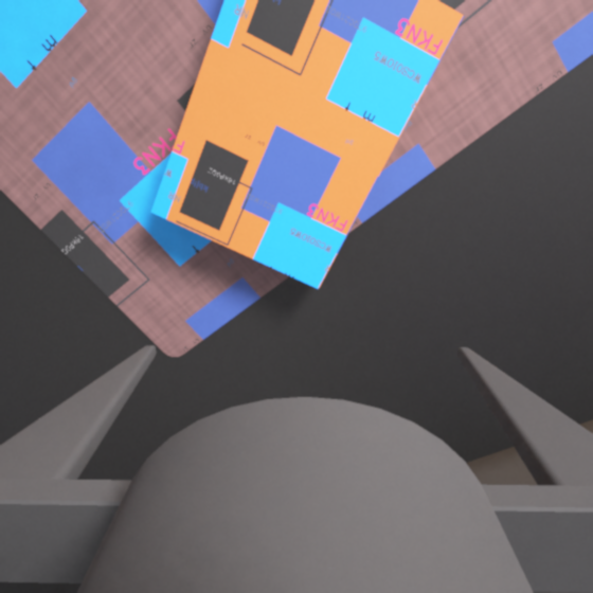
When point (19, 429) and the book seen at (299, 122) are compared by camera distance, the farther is point (19, 429).
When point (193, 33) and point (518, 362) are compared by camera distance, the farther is point (518, 362).
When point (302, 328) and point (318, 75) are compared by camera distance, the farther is point (302, 328).
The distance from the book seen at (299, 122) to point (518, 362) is 342 millimetres.
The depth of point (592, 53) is 374 millimetres.
